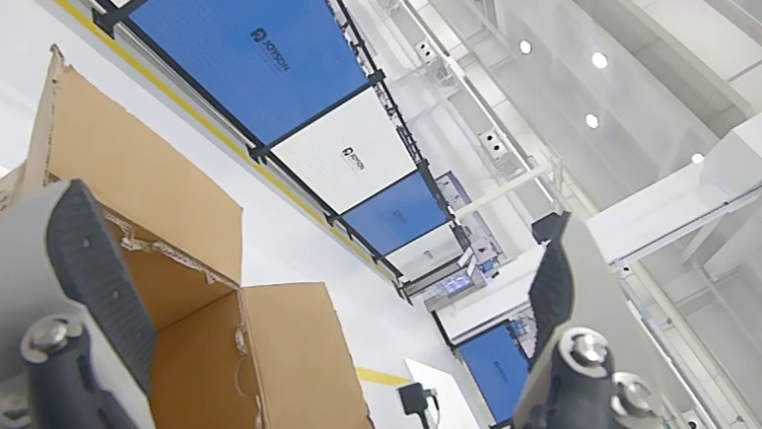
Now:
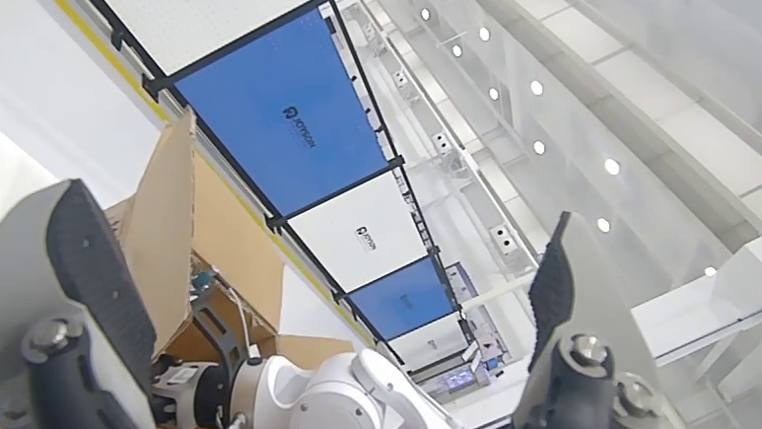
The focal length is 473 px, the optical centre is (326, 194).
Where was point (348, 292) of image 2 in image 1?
[341, 213]
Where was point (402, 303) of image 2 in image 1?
[396, 218]
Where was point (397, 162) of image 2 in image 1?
[378, 77]
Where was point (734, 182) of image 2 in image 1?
[723, 67]
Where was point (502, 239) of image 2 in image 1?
[491, 144]
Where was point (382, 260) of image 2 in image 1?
[372, 179]
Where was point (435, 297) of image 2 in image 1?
[428, 209]
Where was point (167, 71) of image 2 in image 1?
[118, 2]
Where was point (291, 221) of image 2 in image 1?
[274, 149]
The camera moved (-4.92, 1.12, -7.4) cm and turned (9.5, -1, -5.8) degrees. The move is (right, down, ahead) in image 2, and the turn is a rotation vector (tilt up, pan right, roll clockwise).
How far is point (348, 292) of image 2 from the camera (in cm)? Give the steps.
Same point in image 1: (341, 213)
Lens distortion: small
Without the rotation = (341, 213) rotated by (-9.5, 1, 5.8) degrees = (344, 295)
Parallax in x = 344 − 348 = -4 px, too small to triangulate
Depth ≈ 466.7 cm
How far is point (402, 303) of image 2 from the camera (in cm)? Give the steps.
Same point in image 1: (396, 218)
Lens distortion: small
Without the rotation = (396, 218) rotated by (-9.5, 1, 5.8) degrees = (399, 306)
Parallax in x = 399 − 402 = -3 px, too small to triangulate
Depth ≈ 499.8 cm
